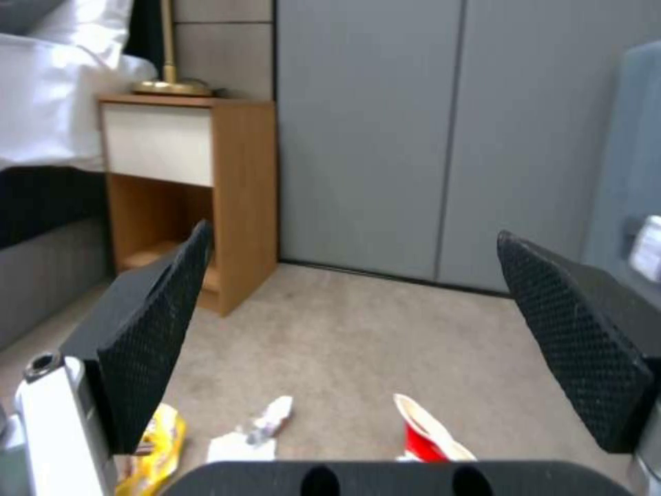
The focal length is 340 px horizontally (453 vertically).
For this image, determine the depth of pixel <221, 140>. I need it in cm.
82.7 centimetres
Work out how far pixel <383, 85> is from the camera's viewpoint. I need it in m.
1.027 metres
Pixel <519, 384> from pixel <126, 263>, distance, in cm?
109.7 centimetres
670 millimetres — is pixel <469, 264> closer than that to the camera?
no
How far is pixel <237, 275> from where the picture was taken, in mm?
950 millimetres
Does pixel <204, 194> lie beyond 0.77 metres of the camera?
yes
